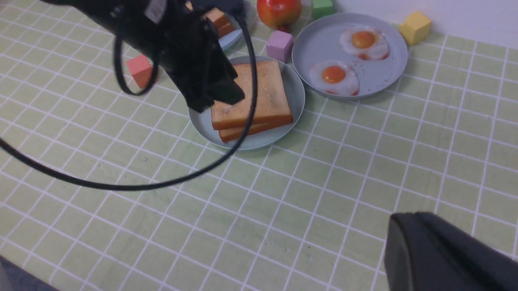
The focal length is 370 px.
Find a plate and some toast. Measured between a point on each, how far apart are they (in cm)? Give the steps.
Plate: at (317, 47), depth ≈ 64.2 cm
Toast: at (272, 109), depth ≈ 54.3 cm
Gap across the image ≈ 14.4 cm
Depth gap = 64.2 - 54.3 = 9.9 cm
Distance = sqrt(gap across the image^2 + depth gap^2) = sqrt(14.4^2 + 9.9^2) = 17.5 cm
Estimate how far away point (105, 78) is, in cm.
67.8
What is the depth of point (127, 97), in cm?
64.7
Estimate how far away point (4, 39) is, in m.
0.77
